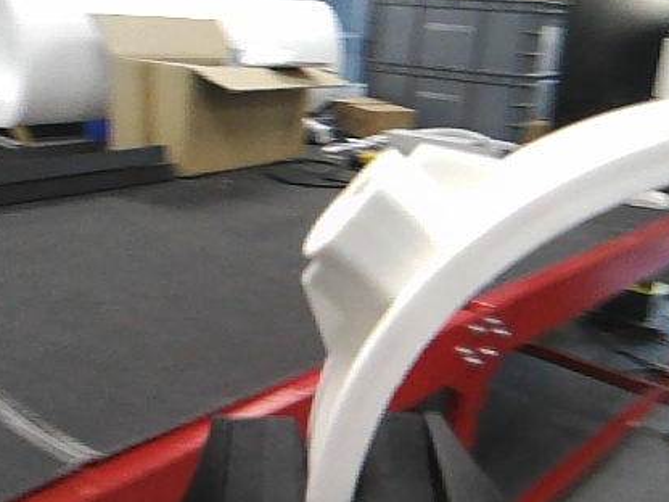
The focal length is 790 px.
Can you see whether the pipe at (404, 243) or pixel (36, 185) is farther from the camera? Pixel (36, 185)
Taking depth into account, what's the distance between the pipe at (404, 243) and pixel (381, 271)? Around 0.2 in
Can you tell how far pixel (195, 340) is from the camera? Around 38.3 in
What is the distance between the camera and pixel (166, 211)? Around 58.4 in
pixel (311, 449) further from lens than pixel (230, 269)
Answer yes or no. No
